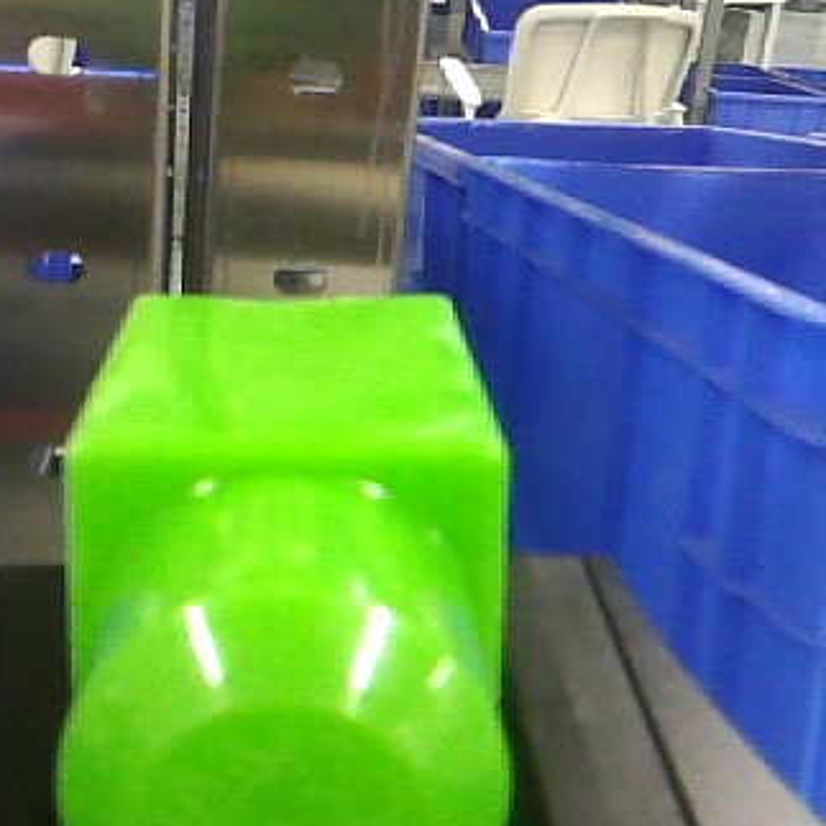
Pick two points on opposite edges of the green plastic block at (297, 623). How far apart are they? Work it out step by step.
True size ≈ 3.1 cm
Edge pixels: (70, 623), (505, 623)
Apparent size = 505 - 70 = 435 px
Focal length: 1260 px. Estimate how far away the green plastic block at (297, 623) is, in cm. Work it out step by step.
Depth = focal length · true size / apparent size = 1260 · 3.1 / 435 = 9.0 cm
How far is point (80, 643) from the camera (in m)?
0.088
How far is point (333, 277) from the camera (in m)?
0.297
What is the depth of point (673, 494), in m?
0.359
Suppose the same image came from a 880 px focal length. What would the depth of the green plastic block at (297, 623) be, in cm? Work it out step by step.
Depth = focal length · true size / apparent size = 880 · 3.1 / 435 = 6.3 cm
